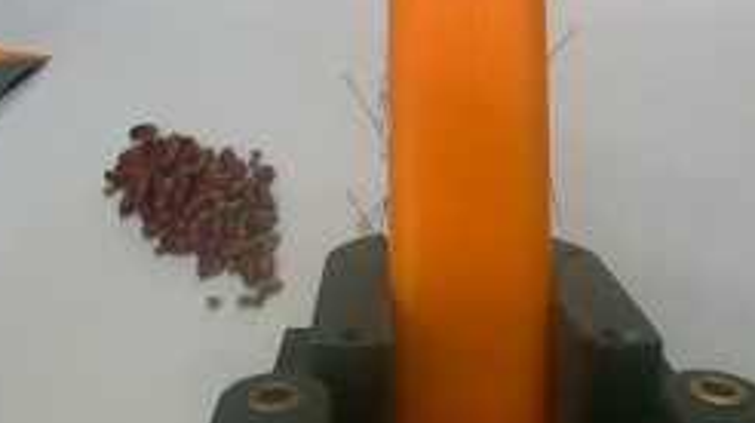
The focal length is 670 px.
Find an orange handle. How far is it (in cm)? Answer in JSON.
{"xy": [468, 68], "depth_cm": 7.5}
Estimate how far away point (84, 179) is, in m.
0.320
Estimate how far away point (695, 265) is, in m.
0.206
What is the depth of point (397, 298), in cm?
8.7
